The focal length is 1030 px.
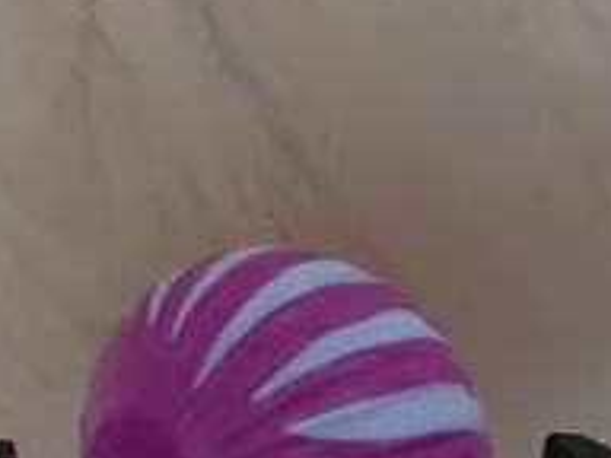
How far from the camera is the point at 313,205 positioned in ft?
0.472

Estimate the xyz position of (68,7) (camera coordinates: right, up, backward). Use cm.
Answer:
(-3.3, 3.0, -14.2)

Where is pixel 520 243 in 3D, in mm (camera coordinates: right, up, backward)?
(28, -2, -142)

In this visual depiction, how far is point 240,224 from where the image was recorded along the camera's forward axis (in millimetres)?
146

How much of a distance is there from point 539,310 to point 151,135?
58mm

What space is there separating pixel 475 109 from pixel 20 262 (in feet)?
0.224

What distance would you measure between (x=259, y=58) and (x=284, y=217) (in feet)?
0.072

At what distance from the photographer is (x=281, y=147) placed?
0.143 metres

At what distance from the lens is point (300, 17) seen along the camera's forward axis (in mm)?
139

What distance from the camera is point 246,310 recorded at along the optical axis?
4.28 inches

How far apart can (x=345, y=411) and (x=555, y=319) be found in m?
0.051

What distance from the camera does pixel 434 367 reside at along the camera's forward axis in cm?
10.9

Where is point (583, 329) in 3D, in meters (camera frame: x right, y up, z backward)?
(0.037, -0.014, -0.144)

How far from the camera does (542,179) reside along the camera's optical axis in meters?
0.140

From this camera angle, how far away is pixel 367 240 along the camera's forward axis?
14.4cm

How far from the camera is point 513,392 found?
0.147 metres
